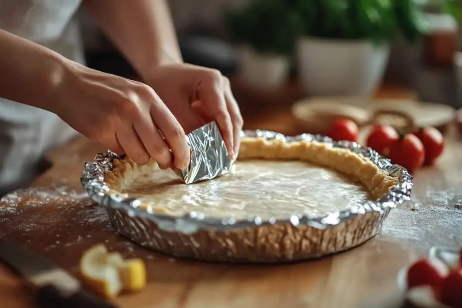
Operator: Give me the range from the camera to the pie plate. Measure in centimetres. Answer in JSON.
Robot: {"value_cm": 65.8}
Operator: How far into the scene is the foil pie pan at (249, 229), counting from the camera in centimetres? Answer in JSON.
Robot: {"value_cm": 56.7}
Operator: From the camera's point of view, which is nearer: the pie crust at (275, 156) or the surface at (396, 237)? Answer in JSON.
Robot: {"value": "surface at (396, 237)"}
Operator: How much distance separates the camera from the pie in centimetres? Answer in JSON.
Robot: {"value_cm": 69.6}
